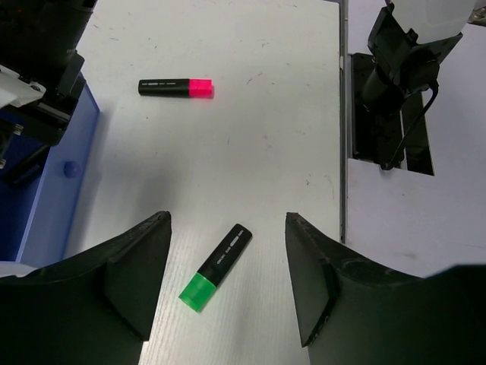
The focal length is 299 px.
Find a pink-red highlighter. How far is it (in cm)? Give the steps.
Location: (176, 87)
Edge pixels: (138, 88), (212, 88)
Span in pixels = 212 - 138 = 74 px
Actual span ≈ 10.6 cm
Distance = focal length × actual span / span in pixels = 299 × 10.6 / 74 = 42.8 cm
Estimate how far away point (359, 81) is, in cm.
46.3
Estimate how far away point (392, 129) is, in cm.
43.0
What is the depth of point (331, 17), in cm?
53.7
